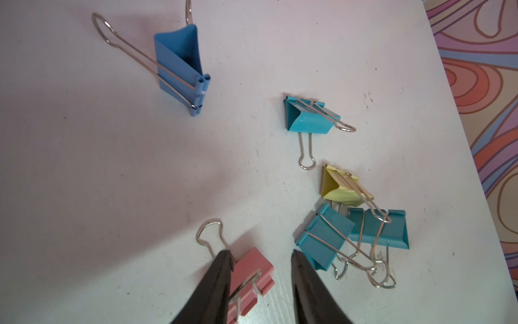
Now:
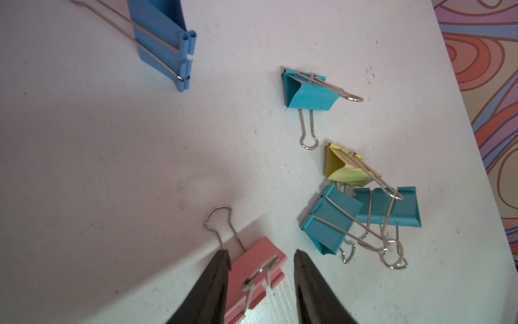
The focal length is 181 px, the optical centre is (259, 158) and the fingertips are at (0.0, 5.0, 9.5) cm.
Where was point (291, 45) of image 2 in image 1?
[294, 73]
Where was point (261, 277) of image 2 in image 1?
[251, 285]
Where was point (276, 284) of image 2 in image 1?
[266, 291]
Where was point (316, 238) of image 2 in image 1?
[309, 254]
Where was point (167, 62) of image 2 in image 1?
[183, 93]
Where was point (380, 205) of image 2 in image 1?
[372, 226]
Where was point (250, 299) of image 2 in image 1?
[241, 306]
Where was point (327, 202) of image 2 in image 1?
[322, 220]
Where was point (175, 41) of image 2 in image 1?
[192, 81]
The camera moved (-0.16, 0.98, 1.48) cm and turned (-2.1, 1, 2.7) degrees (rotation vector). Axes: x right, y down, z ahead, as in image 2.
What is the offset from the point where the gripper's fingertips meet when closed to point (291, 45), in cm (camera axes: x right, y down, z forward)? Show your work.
In image 1: (294, 73)
Lens distortion: small, but non-square pixels can throw off triangulation
Estimated depth ≈ 18.2 cm
Right of the camera ≈ 3.2 cm
Down from the camera ≈ -10.7 cm
From the fingertips = (right, down, depth) − fingertips = (3.2, -10.7, 18.2) − (0.0, 5.0, 9.5) = (3.2, -15.7, 8.7) cm
Between the fingers? no
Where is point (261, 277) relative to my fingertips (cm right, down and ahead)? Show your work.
In image 1: (251, 285)
Lens distortion: small
With the camera's turn undone = (251, 285) rotated by (2.1, -1, -2.7) degrees = (254, 276)
Parallax in x = 254 − 261 = -7 px, too small to triangulate
Estimated depth ≈ 11.0 cm
Right of the camera ≈ 0.1 cm
Down from the camera ≈ 6.8 cm
From the fingertips = (right, down, depth) − fingertips = (0.1, 6.8, 11.0) − (0.0, 5.0, 9.5) = (0.1, 1.8, 1.5) cm
Between the fingers? no
